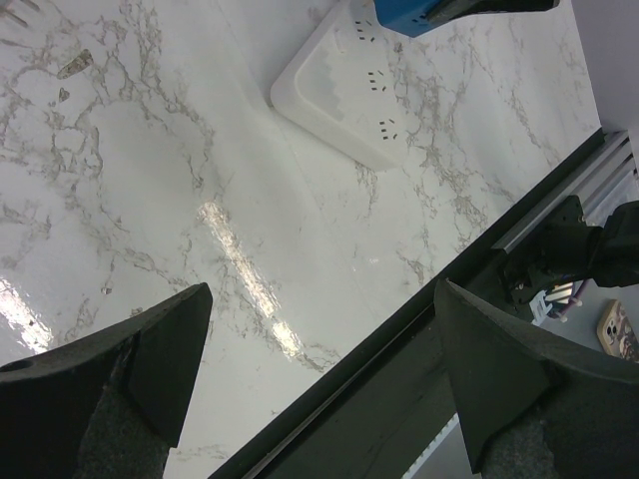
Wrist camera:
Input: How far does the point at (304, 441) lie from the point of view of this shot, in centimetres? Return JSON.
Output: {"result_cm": 34.0}
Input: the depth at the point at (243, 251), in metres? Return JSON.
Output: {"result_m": 0.310}
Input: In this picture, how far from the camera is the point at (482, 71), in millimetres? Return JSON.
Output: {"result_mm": 456}
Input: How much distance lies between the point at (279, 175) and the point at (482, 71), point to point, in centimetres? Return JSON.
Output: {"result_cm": 29.7}
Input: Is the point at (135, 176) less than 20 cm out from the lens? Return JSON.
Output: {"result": false}
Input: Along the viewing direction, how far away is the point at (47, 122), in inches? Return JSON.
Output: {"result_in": 9.5}
